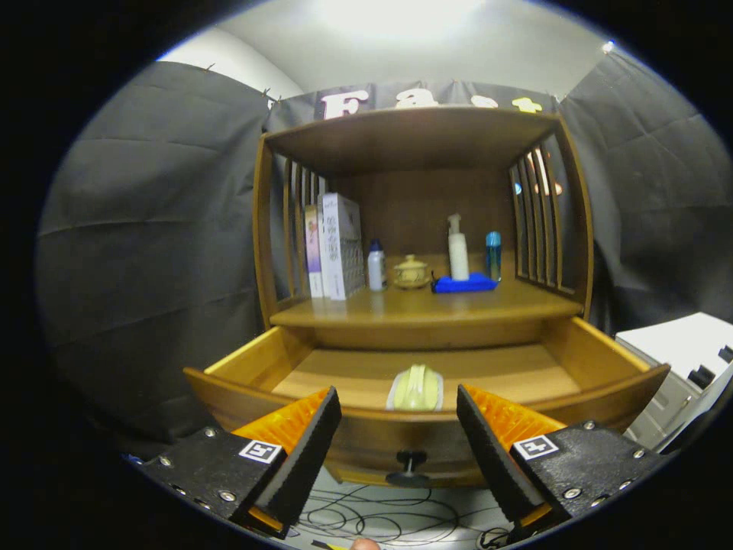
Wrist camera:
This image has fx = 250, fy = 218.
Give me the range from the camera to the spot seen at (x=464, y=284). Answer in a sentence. I'd say 19.5 inches.
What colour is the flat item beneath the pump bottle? It is bright blue.
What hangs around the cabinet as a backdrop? Dark black or grey fabric hangs around the cabinet.
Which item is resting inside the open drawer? A pale yellow-green object with a whitish edge is in the open drawer.
